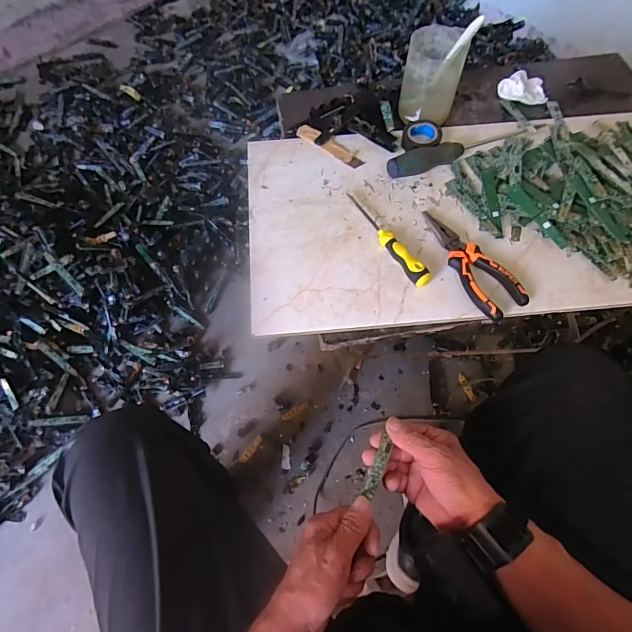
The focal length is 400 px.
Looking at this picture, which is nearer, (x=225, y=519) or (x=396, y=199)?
(x=225, y=519)

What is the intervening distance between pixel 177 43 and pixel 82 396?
1.089 metres

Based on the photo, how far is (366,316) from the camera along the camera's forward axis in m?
0.448

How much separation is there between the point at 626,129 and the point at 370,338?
46.2 cm

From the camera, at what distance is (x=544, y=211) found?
478 millimetres

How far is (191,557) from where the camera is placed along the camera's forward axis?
34.4cm

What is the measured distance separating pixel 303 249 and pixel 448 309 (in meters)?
0.182

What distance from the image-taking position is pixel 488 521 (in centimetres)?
34.0

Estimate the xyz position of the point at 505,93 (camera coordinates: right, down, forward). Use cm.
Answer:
(27.6, -32.3, 58.8)

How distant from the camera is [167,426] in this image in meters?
0.405

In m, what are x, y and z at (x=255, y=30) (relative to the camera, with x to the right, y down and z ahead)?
(-0.188, -0.891, 1.262)

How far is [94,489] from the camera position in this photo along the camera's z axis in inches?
14.07

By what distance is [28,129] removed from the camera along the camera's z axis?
1.106m

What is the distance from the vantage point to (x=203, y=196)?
101.4 cm

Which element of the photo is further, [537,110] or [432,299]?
[537,110]

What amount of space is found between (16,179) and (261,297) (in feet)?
3.193

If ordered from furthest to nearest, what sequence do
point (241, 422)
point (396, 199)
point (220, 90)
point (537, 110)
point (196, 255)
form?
point (220, 90) → point (196, 255) → point (241, 422) → point (537, 110) → point (396, 199)

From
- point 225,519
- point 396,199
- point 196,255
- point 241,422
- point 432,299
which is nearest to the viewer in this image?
point 225,519

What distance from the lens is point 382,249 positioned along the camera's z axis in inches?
18.89

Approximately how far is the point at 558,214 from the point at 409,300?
205 mm

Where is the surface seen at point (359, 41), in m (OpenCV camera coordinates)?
(0.131, -0.824, 1.215)

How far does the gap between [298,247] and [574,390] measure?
329 millimetres

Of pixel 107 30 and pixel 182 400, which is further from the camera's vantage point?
pixel 107 30
